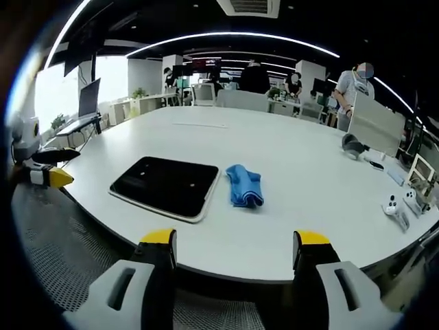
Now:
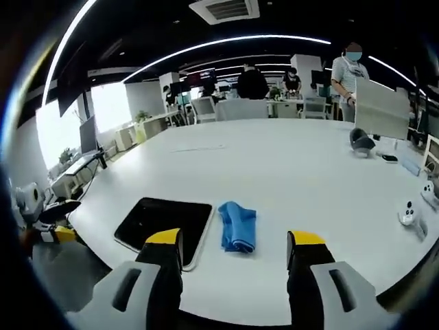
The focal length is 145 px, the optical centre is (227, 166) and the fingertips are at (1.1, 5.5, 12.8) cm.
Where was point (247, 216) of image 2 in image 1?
[253, 179]
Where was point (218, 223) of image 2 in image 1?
[225, 183]
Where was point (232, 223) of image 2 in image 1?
[241, 181]
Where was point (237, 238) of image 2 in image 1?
[249, 190]
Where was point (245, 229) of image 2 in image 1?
[254, 186]
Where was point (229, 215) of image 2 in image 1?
[237, 175]
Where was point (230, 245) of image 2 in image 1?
[239, 200]
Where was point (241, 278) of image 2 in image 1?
[250, 232]
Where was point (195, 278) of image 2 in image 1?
[203, 230]
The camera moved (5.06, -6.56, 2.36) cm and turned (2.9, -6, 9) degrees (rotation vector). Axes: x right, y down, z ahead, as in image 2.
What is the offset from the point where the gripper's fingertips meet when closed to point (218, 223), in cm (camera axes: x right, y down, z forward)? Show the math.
In image 1: (225, 183)
Lens distortion: too large to triangulate
Estimated depth ~ 27.4 cm
Right of the camera ~ -1.9 cm
Down from the camera ~ 11.4 cm
From the fingertips = (right, down, depth) - fingertips = (-1.9, 11.4, 27.4) - (1.1, 5.5, 12.8) = (-3.0, 5.9, 14.6) cm
If I closed now, would that point be between the fingertips? no
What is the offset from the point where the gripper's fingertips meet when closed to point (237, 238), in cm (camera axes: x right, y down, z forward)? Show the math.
In image 1: (249, 190)
Lens distortion: too large to triangulate
Estimated depth ~ 20.2 cm
Right of the camera ~ 1.5 cm
Down from the camera ~ 11.0 cm
From the fingertips = (right, down, depth) - fingertips = (1.5, 11.0, 20.2) - (1.1, 5.5, 12.8) = (0.4, 5.5, 7.4) cm
If I closed now, would that point be between the fingertips? no
